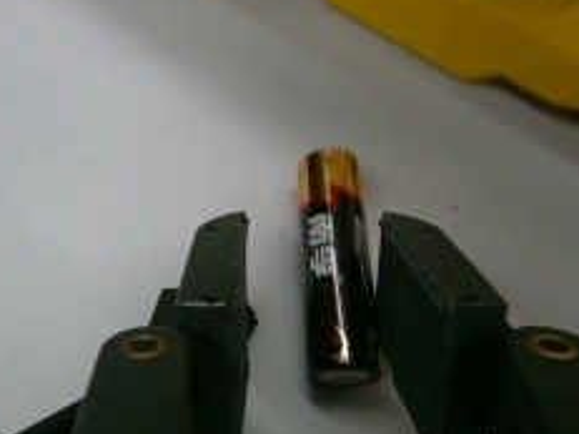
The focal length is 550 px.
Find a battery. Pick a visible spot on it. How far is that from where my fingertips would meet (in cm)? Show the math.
Where the fingertips would meet: pixel (310, 257), depth ≈ 11.2 cm
Battery: pixel (334, 284), depth ≈ 8.9 cm
Ahead = object depth − fingertip depth = 8.9 − 11.2 = -2.3 cm
Right of the fingertips ≈ 0.2 cm
Down from the fingertips ≈ 0.3 cm
Straight-line distance = √(ahead² + right² + down²) = √((-2.3)² + 0.2² + 0.3²) = 2.3 cm
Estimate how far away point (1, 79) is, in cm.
14.2
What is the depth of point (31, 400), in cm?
10.0
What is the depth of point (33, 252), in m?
0.116
